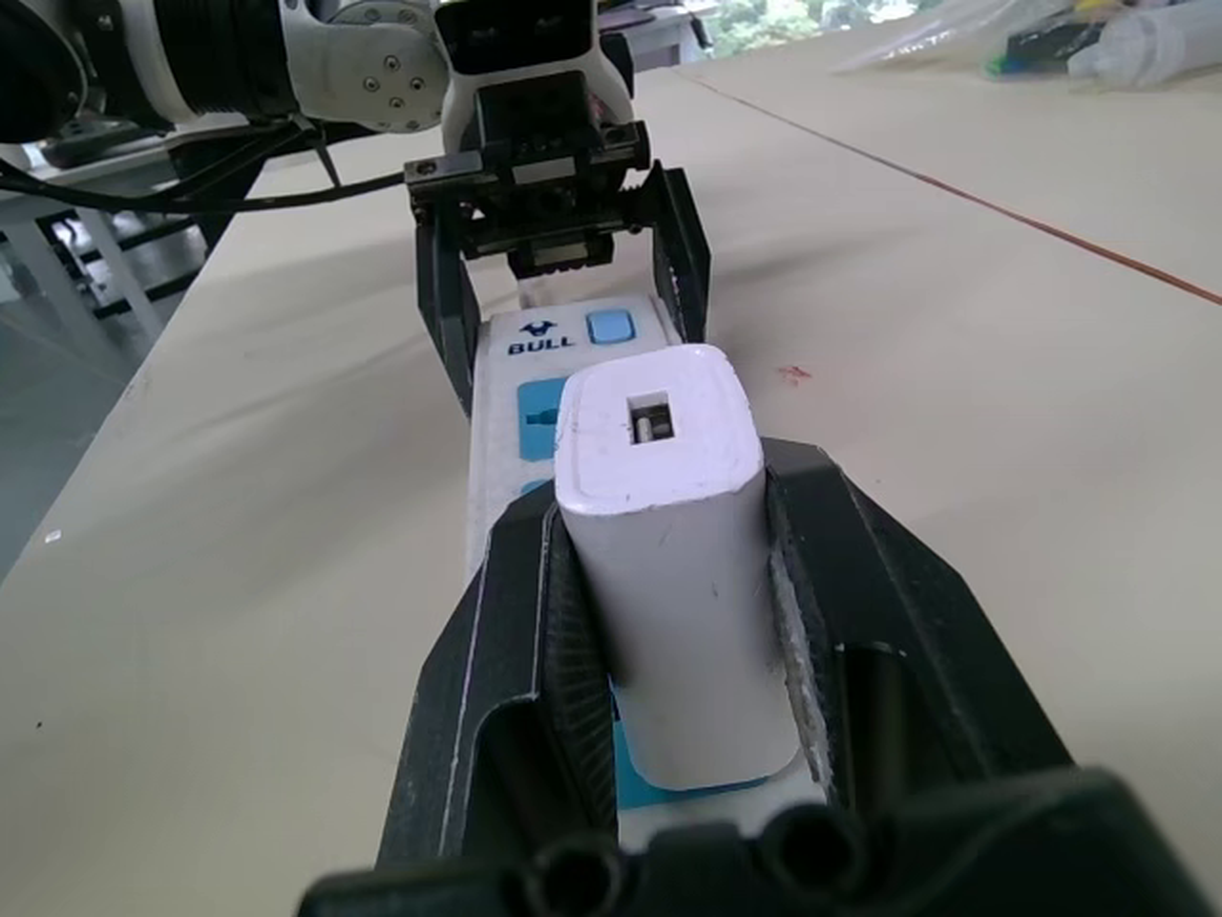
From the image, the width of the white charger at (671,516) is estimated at 1.9 centimetres.
